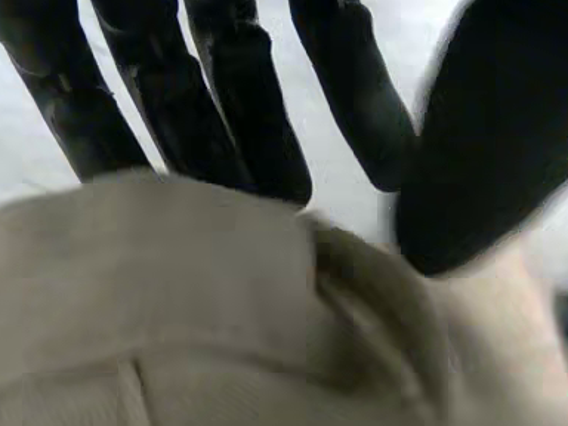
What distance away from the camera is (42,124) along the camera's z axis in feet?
2.515

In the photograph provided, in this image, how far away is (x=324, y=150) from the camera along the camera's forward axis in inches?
44.53

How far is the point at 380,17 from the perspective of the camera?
4.884 ft

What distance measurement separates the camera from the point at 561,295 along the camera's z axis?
1497 mm

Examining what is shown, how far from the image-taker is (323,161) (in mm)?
1114

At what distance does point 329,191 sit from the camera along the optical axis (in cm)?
108.3

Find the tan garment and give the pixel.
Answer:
[201,417]
